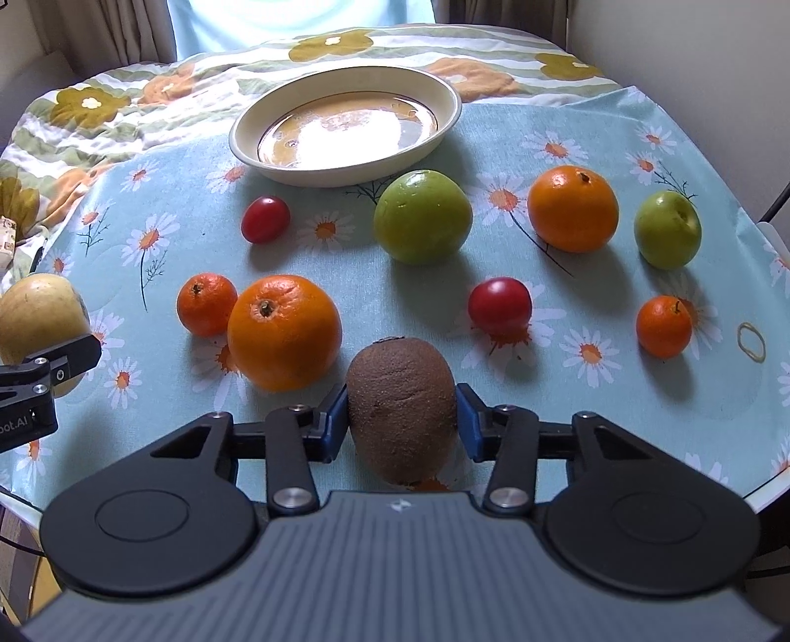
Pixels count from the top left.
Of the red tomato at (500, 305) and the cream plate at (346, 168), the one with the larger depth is the cream plate.
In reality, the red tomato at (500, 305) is 3.3 centimetres wide.
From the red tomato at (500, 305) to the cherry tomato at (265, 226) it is 15.3 centimetres.
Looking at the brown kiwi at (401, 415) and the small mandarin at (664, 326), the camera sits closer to the brown kiwi.
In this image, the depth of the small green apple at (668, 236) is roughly 18.1 centimetres.
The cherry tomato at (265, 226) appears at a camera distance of 22.5 centimetres.
